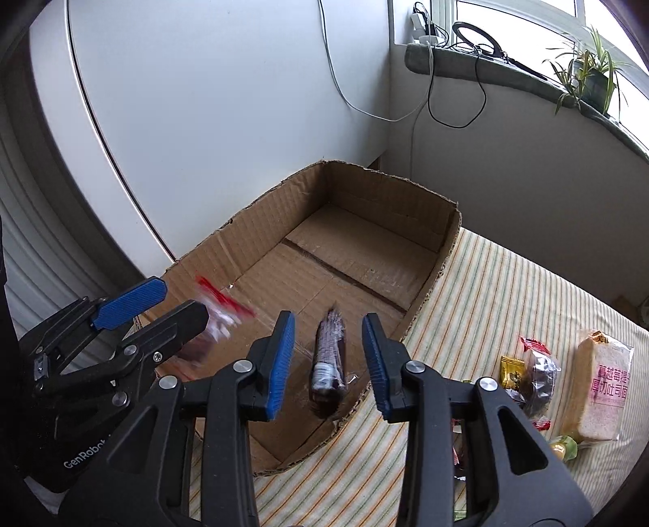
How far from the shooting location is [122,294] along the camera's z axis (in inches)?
4.44

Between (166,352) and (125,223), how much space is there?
0.166 meters

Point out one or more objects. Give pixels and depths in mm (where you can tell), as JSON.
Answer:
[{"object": "bagged bread loaf", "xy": [600, 389]}, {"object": "purple wrapper", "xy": [329, 357]}, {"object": "yellow sachet", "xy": [512, 370], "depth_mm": 152}, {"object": "cardboard box", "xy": [377, 227], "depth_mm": 276}, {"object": "striped cloth", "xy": [486, 291], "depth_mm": 212}, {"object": "green jelly cup", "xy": [563, 447]}]

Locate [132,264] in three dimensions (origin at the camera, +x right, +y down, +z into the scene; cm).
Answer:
(-20.2, 0.9, 20.3)

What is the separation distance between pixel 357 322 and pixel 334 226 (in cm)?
11.7

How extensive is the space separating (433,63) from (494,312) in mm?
546

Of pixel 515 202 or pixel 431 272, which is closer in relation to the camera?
pixel 431 272

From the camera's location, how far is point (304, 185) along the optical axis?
270 millimetres

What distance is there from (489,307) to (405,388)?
0.185 m

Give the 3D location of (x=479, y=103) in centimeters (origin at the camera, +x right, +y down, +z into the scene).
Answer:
(35.4, -35.2, 41.4)

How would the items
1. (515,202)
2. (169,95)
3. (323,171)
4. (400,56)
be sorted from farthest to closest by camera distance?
(515,202) > (400,56) > (323,171) > (169,95)

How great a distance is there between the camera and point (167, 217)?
0.757ft

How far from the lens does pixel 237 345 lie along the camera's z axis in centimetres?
19.8

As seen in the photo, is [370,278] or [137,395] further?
[370,278]

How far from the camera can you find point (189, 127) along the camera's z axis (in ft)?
0.680

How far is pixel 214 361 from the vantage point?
0.184 meters

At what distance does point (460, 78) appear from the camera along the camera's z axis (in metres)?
0.401

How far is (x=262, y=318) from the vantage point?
214 millimetres
